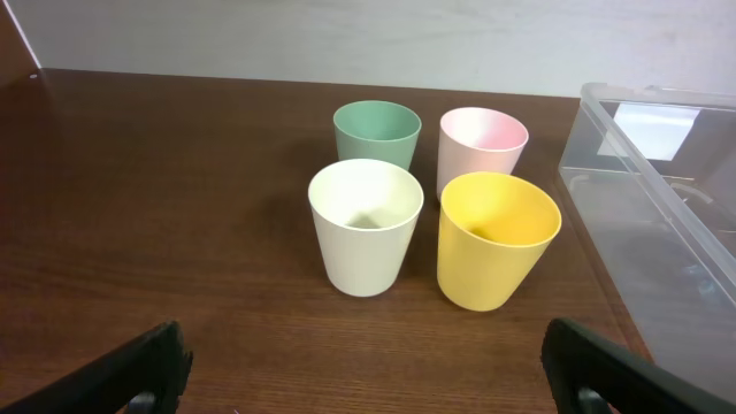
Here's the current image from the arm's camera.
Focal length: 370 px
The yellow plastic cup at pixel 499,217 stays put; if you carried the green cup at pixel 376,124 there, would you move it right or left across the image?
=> right
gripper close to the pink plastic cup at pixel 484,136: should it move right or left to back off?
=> left
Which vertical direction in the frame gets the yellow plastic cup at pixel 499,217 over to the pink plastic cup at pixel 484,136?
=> up
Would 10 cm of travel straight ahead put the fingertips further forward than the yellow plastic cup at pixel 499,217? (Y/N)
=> N
